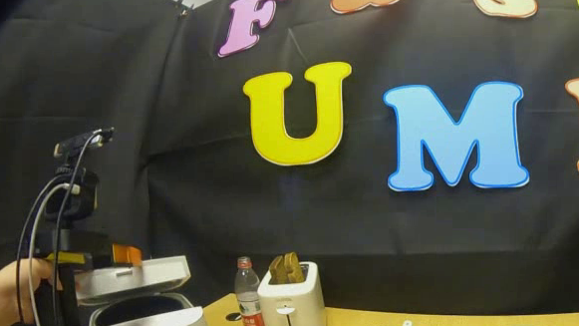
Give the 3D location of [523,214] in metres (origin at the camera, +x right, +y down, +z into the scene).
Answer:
(0.519, 0.117, 0.573)

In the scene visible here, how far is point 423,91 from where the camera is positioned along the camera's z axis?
0.734 metres

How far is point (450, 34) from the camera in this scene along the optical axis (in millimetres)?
718

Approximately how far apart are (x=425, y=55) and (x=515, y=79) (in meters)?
0.240

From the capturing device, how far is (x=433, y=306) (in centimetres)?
64.8

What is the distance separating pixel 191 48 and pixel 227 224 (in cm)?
77.4

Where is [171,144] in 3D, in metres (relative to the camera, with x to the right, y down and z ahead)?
(-0.439, -0.095, 1.133)

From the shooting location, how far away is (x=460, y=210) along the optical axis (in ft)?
2.136

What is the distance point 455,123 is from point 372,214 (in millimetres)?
327

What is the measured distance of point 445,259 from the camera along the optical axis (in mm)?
651

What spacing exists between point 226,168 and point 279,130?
8.63 inches

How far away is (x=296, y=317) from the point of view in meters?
0.563

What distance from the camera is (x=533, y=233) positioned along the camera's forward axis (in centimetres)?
55.3

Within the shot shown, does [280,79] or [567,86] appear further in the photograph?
[280,79]

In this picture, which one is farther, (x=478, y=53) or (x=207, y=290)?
(x=207, y=290)

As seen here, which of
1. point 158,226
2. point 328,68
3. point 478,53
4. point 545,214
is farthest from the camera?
point 158,226

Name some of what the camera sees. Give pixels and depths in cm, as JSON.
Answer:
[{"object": "bottle", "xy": [251, 313], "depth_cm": 62.3}, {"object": "white toaster", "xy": [292, 304], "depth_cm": 56.5}]

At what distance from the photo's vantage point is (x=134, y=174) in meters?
1.156
